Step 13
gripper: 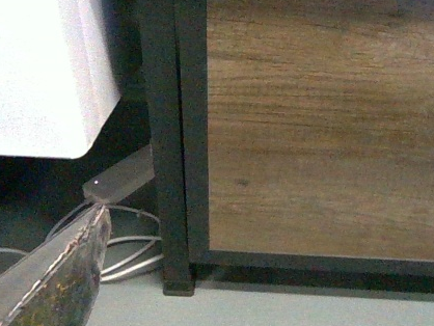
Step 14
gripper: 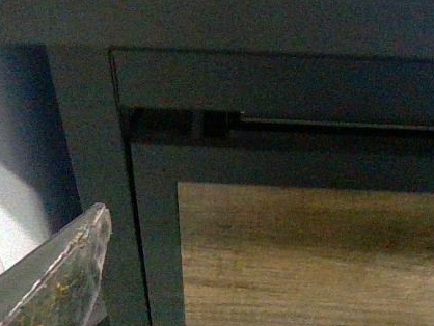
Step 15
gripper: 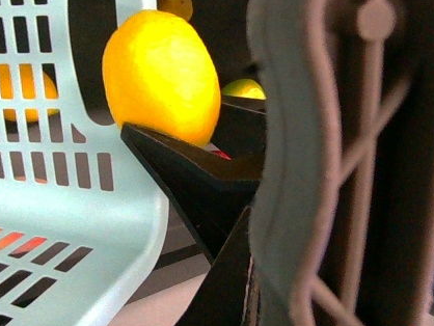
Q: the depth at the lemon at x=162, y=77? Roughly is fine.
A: about 15 cm
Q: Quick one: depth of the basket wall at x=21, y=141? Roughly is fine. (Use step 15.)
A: about 25 cm
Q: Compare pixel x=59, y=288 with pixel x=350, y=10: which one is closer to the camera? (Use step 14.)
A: pixel x=59, y=288
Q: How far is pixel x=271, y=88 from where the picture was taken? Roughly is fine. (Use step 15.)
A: about 7 cm
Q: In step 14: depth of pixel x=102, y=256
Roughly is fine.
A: about 10 cm
